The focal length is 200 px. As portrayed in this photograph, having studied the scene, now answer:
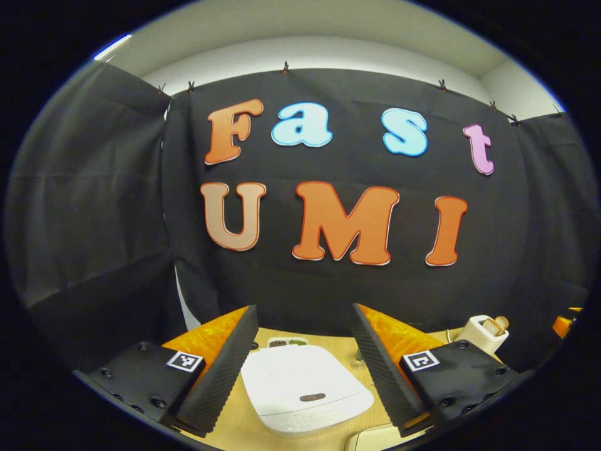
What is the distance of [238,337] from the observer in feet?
0.33

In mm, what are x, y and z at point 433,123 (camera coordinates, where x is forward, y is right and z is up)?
(572, 535, 468)

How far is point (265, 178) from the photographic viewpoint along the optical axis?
28.17 inches

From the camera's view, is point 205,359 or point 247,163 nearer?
point 205,359

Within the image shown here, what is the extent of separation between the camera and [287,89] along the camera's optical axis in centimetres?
66.1

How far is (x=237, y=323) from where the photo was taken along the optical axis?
11.3 cm

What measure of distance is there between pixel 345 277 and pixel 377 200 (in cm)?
33.9

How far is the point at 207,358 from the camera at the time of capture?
7.1 centimetres

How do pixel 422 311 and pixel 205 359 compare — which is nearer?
pixel 205 359

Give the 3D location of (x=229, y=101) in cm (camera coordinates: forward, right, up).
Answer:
(70.8, -32.5, 64.8)

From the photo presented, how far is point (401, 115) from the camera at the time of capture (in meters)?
0.59

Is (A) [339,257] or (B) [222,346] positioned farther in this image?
(A) [339,257]

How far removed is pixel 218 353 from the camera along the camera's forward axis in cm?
7.8

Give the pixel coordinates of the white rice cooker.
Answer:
[303,388]

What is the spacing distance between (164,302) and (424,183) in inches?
50.84

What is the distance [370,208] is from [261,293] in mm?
587

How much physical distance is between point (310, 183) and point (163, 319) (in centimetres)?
101.5

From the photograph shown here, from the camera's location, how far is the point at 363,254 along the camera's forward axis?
68.5 centimetres
